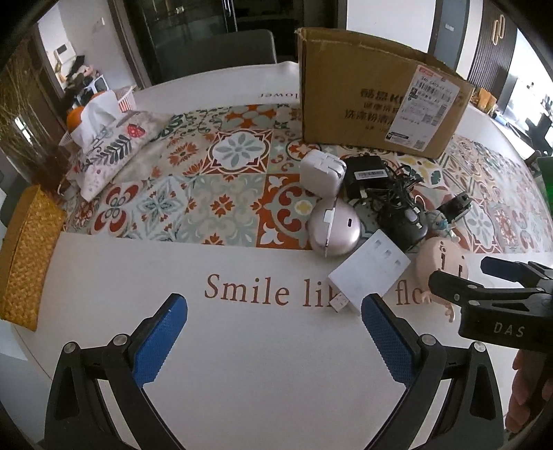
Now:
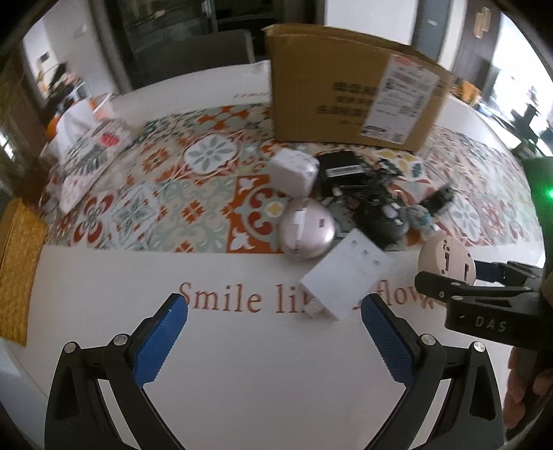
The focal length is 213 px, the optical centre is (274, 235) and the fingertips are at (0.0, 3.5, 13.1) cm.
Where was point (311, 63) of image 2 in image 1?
[341, 70]
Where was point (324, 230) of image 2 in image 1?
[351, 229]
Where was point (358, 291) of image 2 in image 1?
[381, 289]
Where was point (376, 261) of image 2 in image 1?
[398, 261]
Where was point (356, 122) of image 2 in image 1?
[381, 128]
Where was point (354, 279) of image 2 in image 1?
[377, 277]
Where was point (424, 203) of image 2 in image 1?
[441, 209]
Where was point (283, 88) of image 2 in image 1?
[314, 92]
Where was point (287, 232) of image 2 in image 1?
[316, 230]
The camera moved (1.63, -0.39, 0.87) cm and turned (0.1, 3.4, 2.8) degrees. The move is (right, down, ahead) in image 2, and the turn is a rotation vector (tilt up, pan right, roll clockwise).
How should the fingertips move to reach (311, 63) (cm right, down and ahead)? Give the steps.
Same point in image 1: (341, 70)
Lens distortion: too large to triangulate
Depth by eye ≈ 16.6 cm
Right of the camera ≈ 3.9 cm
Down from the camera ≈ -17.9 cm
Offset = (right, down, depth) − fingertips = (3.9, -17.9, 16.6) − (0.0, 3.5, 13.1) = (3.9, -21.4, 3.5) cm
Between the fingers? no
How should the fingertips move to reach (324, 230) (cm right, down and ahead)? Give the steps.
Same point in image 1: (351, 229)
Lens distortion: too large to triangulate
Depth by eye ≈ 18.1 cm
Right of the camera ≈ 4.4 cm
Down from the camera ≈ -0.4 cm
Offset = (right, down, depth) − fingertips = (4.4, -0.4, 18.1) − (0.0, 3.5, 13.1) = (4.4, -3.9, 5.0) cm
Between the fingers? no
